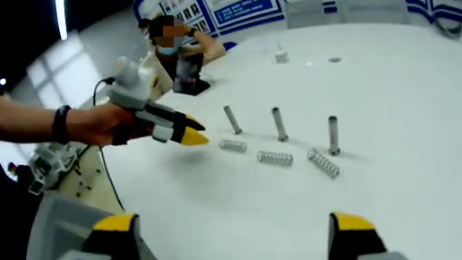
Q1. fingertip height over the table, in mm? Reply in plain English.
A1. The drop is 82 mm.

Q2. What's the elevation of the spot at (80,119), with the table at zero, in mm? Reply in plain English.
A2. It's 178 mm up.

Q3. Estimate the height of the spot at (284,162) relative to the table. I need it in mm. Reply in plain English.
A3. Its height is 0 mm.

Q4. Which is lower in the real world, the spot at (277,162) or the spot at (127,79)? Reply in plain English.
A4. The spot at (277,162) is lower.

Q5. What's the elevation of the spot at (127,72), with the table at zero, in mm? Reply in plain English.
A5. It's 192 mm up.

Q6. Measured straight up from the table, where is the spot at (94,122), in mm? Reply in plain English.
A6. Its height is 161 mm.

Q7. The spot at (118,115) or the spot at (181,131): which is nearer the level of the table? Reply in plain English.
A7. The spot at (181,131) is lower.

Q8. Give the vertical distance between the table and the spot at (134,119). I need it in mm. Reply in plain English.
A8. Its height is 125 mm.

